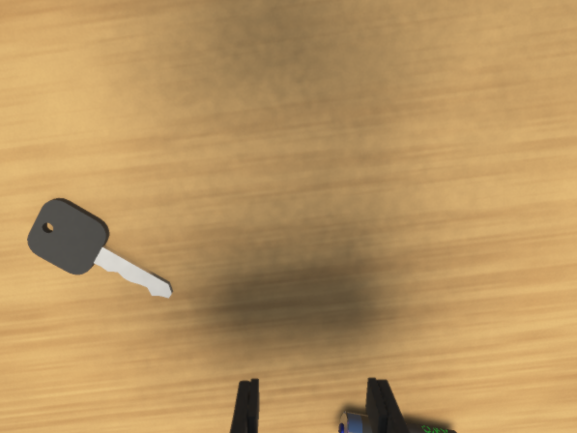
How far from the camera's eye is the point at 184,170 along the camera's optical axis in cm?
14.1

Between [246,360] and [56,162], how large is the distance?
4.17 inches

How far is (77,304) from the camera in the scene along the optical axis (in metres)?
0.157

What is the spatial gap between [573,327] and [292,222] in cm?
12.4

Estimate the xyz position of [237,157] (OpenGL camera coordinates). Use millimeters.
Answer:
(-18, 21, -139)

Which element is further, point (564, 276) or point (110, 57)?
point (564, 276)

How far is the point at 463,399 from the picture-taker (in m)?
0.170

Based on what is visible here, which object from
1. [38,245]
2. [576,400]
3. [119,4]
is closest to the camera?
[119,4]

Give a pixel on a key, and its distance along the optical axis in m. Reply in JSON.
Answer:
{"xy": [85, 245], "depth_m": 0.146}

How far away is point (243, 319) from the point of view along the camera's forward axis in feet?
0.520

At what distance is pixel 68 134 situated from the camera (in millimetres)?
137

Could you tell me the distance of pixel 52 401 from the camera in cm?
17.1

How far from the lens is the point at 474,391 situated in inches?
6.64

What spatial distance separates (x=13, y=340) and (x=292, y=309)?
0.116 metres

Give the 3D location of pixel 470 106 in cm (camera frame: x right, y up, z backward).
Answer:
(6.3, 3.8, -13.4)

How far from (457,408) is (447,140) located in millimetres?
118

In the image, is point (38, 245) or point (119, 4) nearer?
point (119, 4)

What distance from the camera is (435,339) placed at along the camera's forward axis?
0.528 feet
